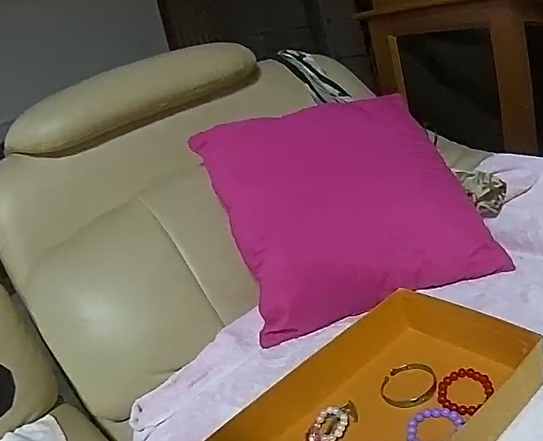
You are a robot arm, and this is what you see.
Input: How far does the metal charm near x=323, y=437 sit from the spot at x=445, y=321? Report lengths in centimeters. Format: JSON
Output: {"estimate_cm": 19.3}
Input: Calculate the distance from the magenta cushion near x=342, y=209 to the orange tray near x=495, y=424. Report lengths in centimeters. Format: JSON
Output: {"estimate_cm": 38.4}
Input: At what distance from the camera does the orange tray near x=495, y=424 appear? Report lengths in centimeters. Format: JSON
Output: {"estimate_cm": 36.8}
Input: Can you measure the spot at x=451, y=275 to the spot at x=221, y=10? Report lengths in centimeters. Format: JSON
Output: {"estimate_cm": 451.2}
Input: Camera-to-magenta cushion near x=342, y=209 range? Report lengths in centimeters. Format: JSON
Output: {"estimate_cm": 68.7}
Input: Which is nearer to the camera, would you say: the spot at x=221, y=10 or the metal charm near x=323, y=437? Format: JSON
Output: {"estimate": "metal charm near x=323, y=437"}
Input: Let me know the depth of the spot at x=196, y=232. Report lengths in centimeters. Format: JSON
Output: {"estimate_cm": 75.1}
